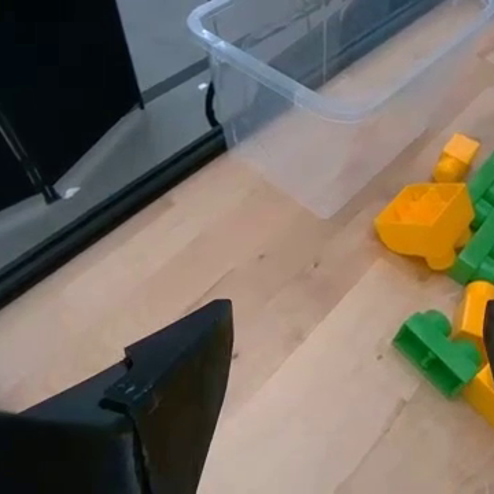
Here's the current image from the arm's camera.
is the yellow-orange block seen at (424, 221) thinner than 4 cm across No
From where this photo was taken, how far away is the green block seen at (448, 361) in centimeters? 33.0
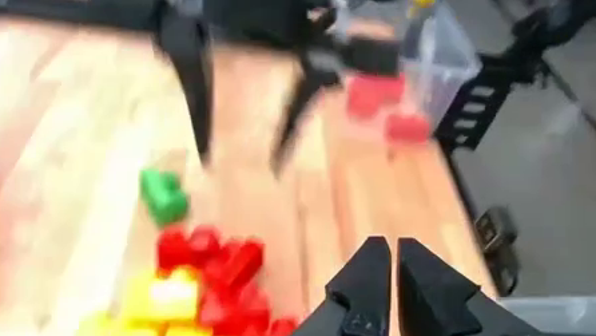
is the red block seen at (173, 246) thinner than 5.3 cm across Yes
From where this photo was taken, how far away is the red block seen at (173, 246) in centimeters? 43.4
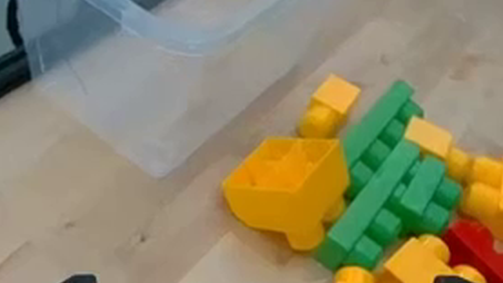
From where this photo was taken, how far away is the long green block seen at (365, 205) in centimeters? 41.8
